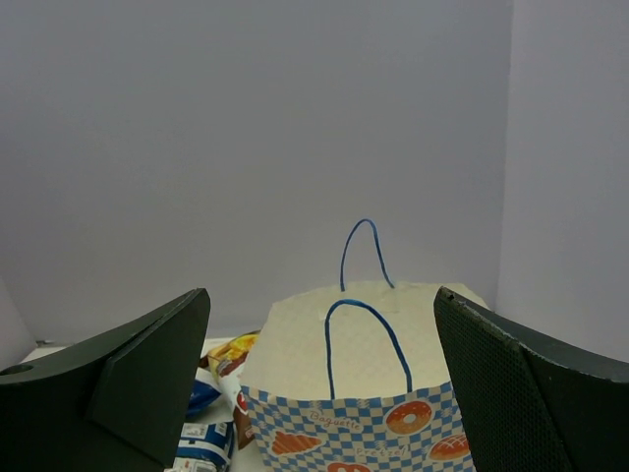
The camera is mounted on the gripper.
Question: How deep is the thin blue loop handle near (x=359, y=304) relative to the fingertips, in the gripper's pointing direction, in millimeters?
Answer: 198

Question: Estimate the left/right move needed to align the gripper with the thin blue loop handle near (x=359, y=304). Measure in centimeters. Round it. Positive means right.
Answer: +5

